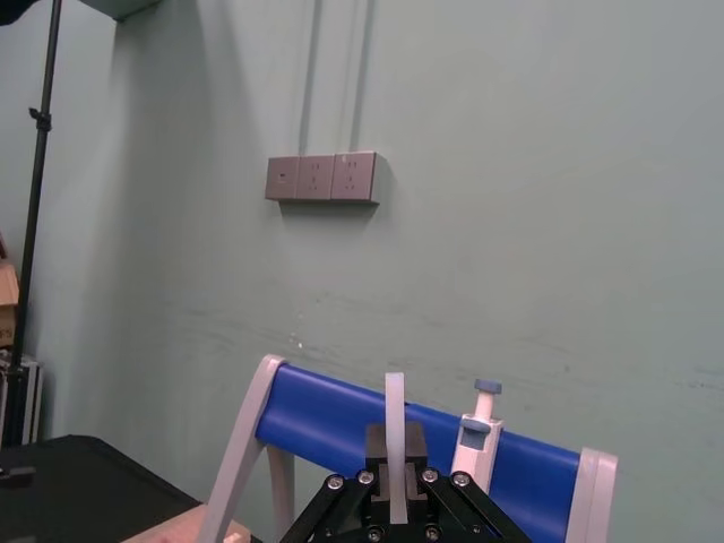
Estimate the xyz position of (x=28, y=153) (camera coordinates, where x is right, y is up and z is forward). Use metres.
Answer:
(-1.291, 0.480, 1.687)

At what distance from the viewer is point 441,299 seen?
2.426 ft

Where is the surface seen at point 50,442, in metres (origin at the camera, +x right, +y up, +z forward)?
(-0.533, -0.277, 0.744)

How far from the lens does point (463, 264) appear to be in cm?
72.2

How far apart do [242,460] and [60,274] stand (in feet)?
4.780

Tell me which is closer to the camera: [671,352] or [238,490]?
[238,490]

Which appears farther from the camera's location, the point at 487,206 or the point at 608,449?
the point at 487,206

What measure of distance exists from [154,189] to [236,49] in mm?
437

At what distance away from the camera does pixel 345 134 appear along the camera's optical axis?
2.838 feet

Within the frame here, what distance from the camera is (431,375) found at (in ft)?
2.428

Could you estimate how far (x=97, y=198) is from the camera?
1.385 meters

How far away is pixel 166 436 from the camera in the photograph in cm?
112.6

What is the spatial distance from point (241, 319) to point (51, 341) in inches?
37.60

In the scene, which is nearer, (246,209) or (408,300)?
(408,300)

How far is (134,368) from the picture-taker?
1.223 metres

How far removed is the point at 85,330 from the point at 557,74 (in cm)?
144.6

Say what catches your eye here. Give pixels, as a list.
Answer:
- rod [395,414]

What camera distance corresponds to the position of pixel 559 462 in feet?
0.941
